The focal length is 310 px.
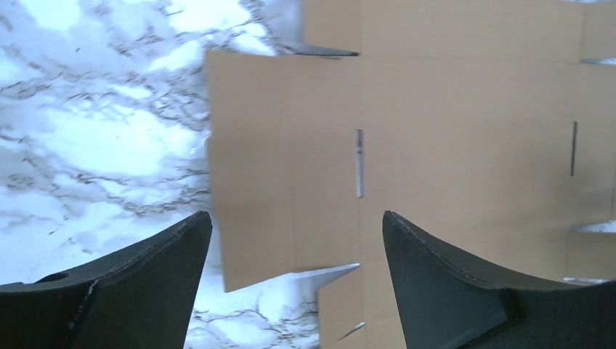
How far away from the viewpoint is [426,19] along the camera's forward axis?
284 millimetres

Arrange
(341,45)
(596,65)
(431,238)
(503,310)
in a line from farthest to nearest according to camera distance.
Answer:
(596,65) → (341,45) → (431,238) → (503,310)

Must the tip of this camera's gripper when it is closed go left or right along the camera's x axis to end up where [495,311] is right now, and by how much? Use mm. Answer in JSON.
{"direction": "right", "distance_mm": 43}

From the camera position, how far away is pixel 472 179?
0.31 m

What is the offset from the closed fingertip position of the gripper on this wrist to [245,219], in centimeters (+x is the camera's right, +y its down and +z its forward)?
(-4.6, 1.5, 10.7)

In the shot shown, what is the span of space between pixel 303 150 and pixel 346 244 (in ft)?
0.30

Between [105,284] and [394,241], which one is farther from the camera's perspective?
[394,241]

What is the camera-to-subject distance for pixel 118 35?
8.68 inches

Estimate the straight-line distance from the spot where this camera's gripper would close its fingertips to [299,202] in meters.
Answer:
0.12

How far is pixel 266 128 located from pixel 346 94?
0.07 m

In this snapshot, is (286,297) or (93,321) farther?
(286,297)

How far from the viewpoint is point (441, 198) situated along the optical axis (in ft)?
1.00

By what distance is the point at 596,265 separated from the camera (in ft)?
1.21

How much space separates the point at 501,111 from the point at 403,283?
0.899 feet

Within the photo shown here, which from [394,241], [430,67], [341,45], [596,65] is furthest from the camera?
[596,65]

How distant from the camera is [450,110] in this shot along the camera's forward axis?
0.978 feet

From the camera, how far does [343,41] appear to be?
0.26m

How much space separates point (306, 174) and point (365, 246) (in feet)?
0.28

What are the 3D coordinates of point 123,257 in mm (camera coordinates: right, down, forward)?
(-54, 23, 89)

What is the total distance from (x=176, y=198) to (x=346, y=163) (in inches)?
5.56

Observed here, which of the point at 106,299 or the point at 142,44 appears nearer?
the point at 106,299

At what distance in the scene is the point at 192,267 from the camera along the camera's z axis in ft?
0.41

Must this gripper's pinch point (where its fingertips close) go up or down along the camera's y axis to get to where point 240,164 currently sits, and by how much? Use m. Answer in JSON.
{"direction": "up", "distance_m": 0.029}

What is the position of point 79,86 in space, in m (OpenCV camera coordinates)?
(-0.161, -0.064, 0.217)

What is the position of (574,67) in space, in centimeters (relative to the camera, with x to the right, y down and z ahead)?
(28.4, -12.0, 33.6)

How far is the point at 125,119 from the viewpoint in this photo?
226mm

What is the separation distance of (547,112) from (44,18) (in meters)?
0.45
